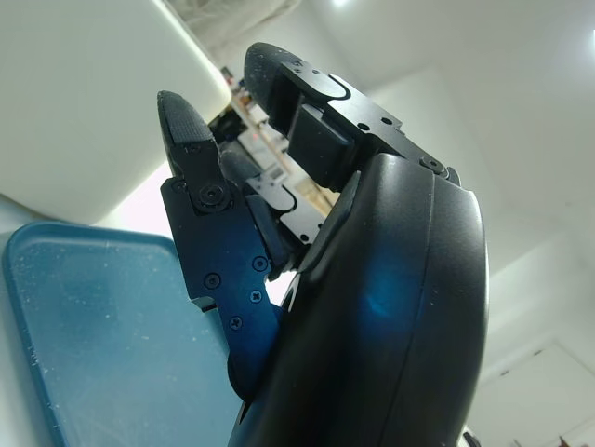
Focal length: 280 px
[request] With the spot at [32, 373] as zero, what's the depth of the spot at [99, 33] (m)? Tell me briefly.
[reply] by 0.024 meters
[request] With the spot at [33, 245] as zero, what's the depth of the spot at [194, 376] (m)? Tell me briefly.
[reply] by 0.036 meters
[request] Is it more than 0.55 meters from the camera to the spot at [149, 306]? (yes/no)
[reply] no
